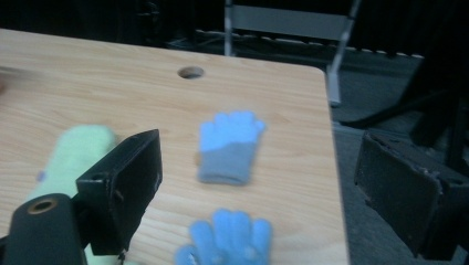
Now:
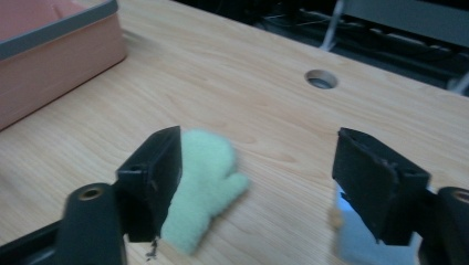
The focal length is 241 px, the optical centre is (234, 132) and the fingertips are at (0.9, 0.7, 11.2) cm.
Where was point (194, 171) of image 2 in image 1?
[77, 155]
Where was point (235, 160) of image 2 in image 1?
[113, 139]
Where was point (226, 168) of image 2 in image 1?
[105, 145]
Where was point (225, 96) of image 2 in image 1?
[108, 100]
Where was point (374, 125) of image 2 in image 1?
[230, 95]
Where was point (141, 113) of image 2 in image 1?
[26, 129]
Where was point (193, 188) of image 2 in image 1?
[76, 165]
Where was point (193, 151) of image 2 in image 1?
[74, 141]
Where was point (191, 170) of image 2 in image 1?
[75, 155]
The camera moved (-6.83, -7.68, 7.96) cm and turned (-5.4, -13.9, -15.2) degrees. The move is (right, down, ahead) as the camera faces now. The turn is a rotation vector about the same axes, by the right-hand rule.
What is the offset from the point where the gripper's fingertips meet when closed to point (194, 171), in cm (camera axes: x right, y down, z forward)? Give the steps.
Same point in image 1: (77, 155)
Lens distortion: small
Without the rotation = (77, 155) rotated by (5.4, 13.9, 15.2) degrees = (152, 101)
Disparity in y = 101 - 171 = -70 px
Pixels from centre = 101 - 132 = -31 px
Depth = (focal length × move down - pixels from centre × move ahead) / disparity = (241 × (-7.68) - (-31) × 7.96) / (-70) = (-1850.88 - (-246.76)) / (-70) = -1604.12 / (-70) = 22.9 cm
Right of the camera = (x - centre x) × depth / focal length = (194 - 234) × 22.9 / 241 = -3.8 cm
Down from the camera = (y - centre y) × depth / focal length = (171 - 132) × 22.9 / 241 = 3.7 cm
Offset = (right, down, depth) - fingertips = (-3.8, 3.7, 22.9) - (0.9, 0.7, 11.2) = (-4.7, 3.0, 11.7) cm
Is that point where the fingertips would close? no
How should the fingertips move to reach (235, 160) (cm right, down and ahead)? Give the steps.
Same point in image 1: (113, 139)
Lens distortion: small
Without the rotation = (113, 139) rotated by (5.4, 13.9, 15.2) degrees = (183, 95)
Disparity in y = 95 - 160 = -65 px
Pixels from centre = 95 - 132 = -37 px
Depth = (focal length × move down - pixels from centre × move ahead) / disparity = (241 × (-7.68) - (-37) × 7.96) / (-65) = (-1850.88 - (-294.52)) / (-65) = -1556.36 / (-65) = 23.9 cm
Right of the camera = (x - centre x) × depth / focal length = (235 - 234) × 23.9 / 241 = 0.1 cm
Down from the camera = (y - centre y) × depth / focal length = (160 - 132) × 23.9 / 241 = 2.8 cm
Offset = (right, down, depth) - fingertips = (0.1, 2.8, 23.9) - (0.9, 0.7, 11.2) = (-0.8, 2.1, 12.7) cm
Is that point where the fingertips would close? no
